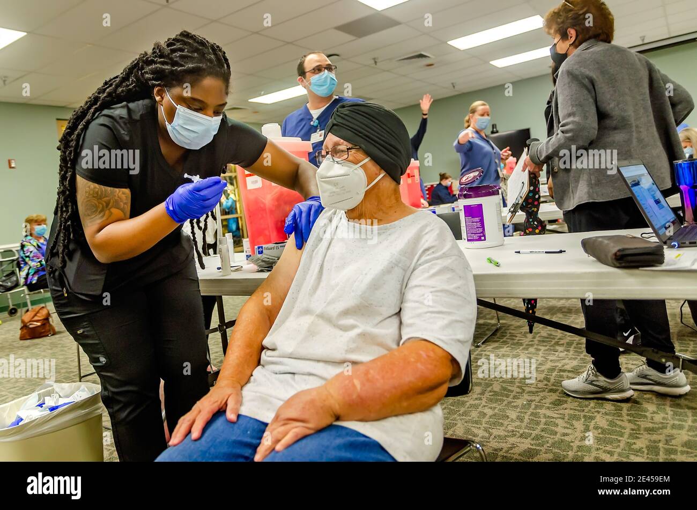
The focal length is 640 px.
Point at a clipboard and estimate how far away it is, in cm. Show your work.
Position in the image: (517, 187)
Edge pixels: (510, 222), (525, 148)
Apparent span = sqrt((525 - 510)^2 + (222 - 148)^2) = 76 px
True span: about 27.1 cm
Depth = focal length * true span / apparent span = 640 * 27.1 / 76 = 228.2 cm
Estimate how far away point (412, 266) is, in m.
1.587
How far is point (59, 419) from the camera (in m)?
1.919
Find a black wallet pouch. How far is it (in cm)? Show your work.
Position in the image: (624, 251)
Edge pixels: (580, 245), (664, 256)
Apparent span = sqrt((664 - 580)^2 + (256 - 245)^2) = 85 px
True span: about 20.1 cm
Depth = focal length * true span / apparent span = 640 * 20.1 / 85 = 151.3 cm
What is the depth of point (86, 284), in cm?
178.5
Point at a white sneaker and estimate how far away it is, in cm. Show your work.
Position in the image: (598, 386)
Edge pixels: (562, 384), (631, 388)
Apparent span = sqrt((631 - 562)^2 + (388 - 384)^2) = 69 px
True span: about 28.4 cm
Depth = focal length * true span / apparent span = 640 * 28.4 / 69 = 263.4 cm
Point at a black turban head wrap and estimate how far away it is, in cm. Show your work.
Position in the image: (374, 134)
Edge pixels: (338, 106), (410, 162)
Apparent span = sqrt((410 - 338)^2 + (162 - 106)^2) = 91 px
True span: about 24.2 cm
Depth = focal length * true span / apparent span = 640 * 24.2 / 91 = 170.2 cm
